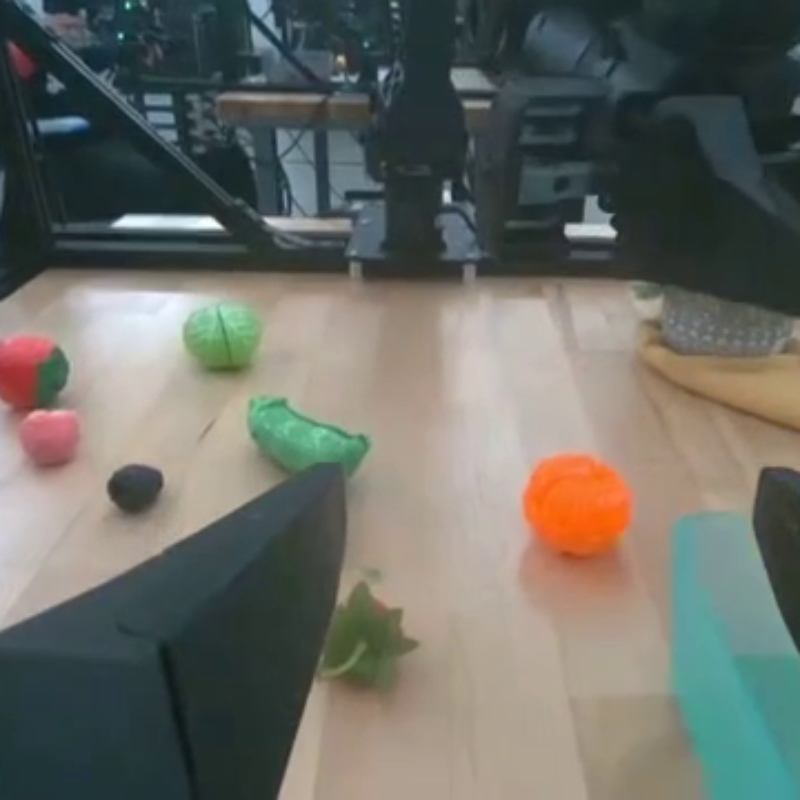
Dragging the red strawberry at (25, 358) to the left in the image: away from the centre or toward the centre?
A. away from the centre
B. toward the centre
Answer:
A
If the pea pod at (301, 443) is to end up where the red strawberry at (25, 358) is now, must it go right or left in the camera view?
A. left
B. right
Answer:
A
